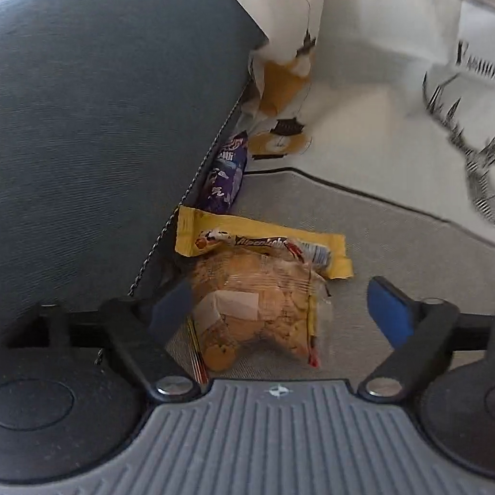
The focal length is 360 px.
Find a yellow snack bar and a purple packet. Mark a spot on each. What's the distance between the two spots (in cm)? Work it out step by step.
Yellow snack bar: at (202, 231), depth ≈ 22.1 cm
Purple packet: at (224, 179), depth ≈ 28.1 cm
Gap across the image ≈ 3.6 cm
Depth gap = 28.1 − 22.1 = 6.0 cm
Total distance = √(gap across the image² + depth gap²) = √(3.6² + 6.0²) = 7.0 cm
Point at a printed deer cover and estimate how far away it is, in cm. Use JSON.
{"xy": [455, 62], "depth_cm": 35.5}
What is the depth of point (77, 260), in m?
0.123
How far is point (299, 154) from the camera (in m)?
0.321
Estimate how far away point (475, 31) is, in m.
0.340
